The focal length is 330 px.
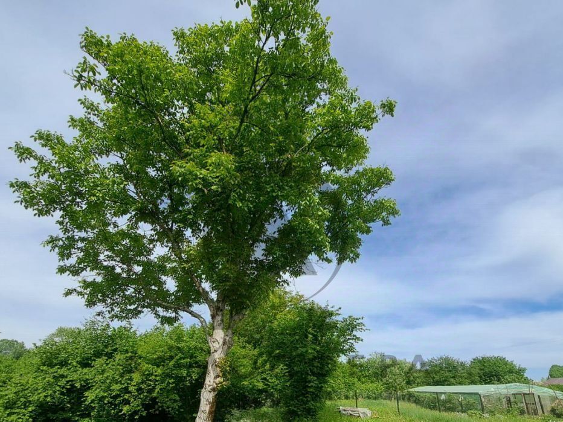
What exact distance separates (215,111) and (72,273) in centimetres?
688

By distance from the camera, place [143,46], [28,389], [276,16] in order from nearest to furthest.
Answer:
[276,16] → [143,46] → [28,389]

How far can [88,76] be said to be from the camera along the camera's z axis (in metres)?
8.25

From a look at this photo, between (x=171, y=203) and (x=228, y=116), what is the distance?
3.50 metres

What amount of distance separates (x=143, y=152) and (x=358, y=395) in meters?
24.6

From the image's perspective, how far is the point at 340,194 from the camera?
440 inches

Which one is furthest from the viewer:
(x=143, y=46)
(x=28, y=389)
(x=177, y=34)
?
(x=28, y=389)

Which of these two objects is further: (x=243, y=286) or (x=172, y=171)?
(x=243, y=286)

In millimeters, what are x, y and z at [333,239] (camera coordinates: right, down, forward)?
(1747, 968, 11035)

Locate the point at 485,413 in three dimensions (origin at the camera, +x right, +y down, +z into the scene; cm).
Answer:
(1167, 1156, 1901)

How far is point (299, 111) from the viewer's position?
29.2 feet

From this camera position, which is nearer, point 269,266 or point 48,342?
point 269,266

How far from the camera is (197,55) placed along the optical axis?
9834mm

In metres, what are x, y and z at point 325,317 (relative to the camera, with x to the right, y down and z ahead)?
(1.92, 4.68, 14.51)

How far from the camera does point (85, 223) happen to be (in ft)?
29.9

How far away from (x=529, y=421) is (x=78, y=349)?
2099 cm

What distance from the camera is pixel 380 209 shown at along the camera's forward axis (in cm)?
1082

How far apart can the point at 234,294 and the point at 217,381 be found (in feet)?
7.86

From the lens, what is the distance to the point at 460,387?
41.2m

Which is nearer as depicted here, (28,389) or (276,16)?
(276,16)

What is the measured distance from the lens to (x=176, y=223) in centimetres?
1030

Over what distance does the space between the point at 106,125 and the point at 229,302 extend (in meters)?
6.75

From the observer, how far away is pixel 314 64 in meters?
8.07
